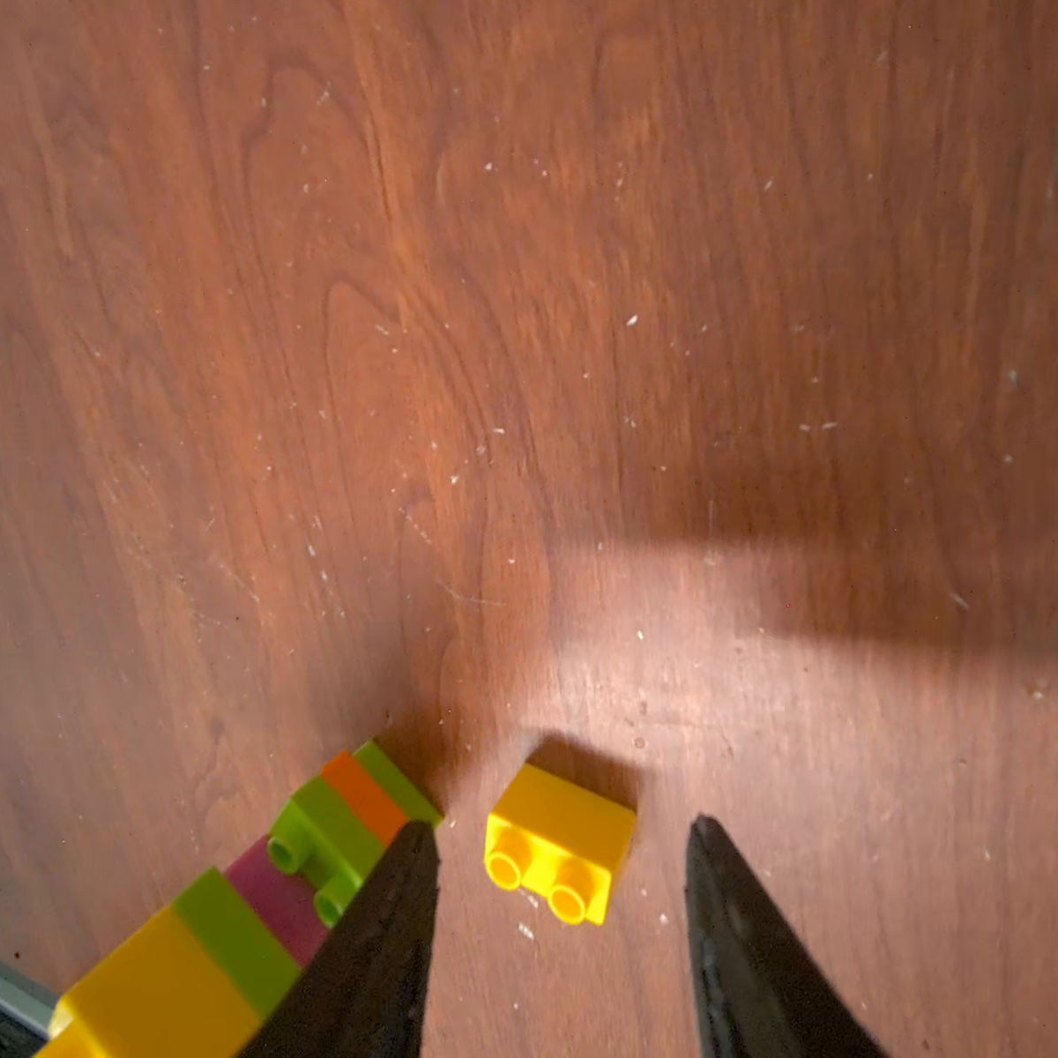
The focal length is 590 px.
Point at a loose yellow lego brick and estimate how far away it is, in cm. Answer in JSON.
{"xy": [560, 857], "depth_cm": 13.4}
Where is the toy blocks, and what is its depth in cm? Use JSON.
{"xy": [258, 916], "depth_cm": 13.5}
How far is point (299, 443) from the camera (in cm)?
15.9
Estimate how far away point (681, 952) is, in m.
0.150
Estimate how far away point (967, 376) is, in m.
0.095
